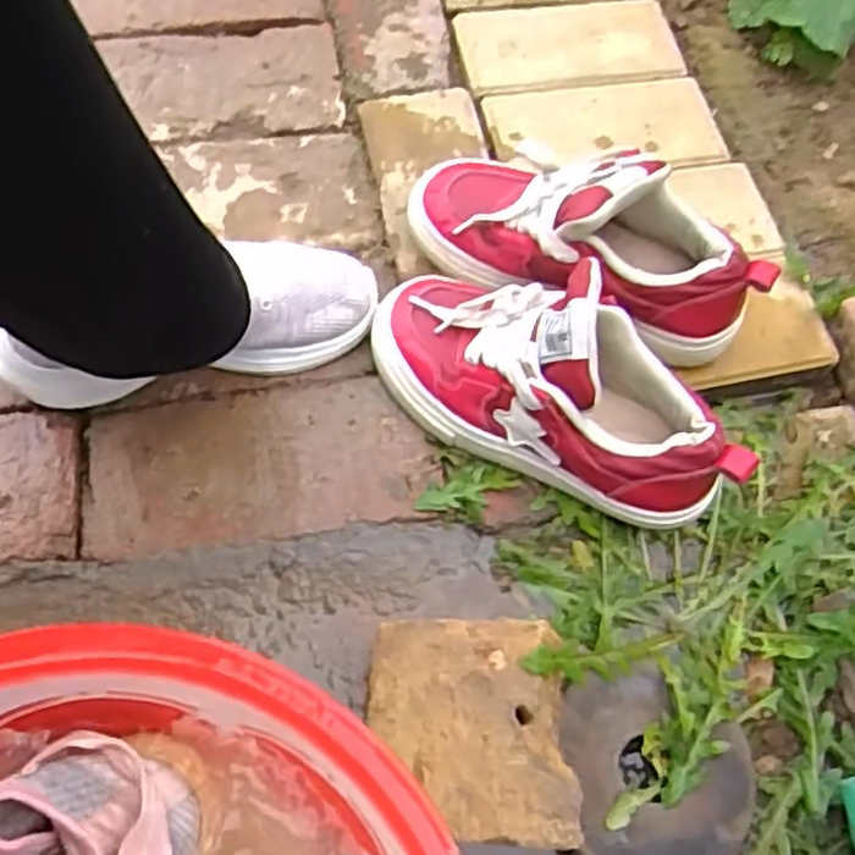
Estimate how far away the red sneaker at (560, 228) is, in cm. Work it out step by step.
Edge pixels: (419, 176), (745, 310)
Physical size across the line of sight ~ 24.3 cm
Apparent size = sqrt((745 - 419)**2 + (310 - 176)**2) = 352 px
Focal length ~ 840 px
Depth = focal length * physical size / apparent size = 840 * 24.3 / 352 = 58.0 cm
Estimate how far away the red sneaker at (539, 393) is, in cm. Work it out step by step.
Edge pixels: (445, 276), (653, 529)
Physical size across the line of sight ~ 20.7 cm
Apparent size = sqrt((653 - 445)**2 + (529 - 276)**2) = 328 px
Depth = focal length * physical size / apparent size = 840 * 20.7 / 328 = 53.0 cm
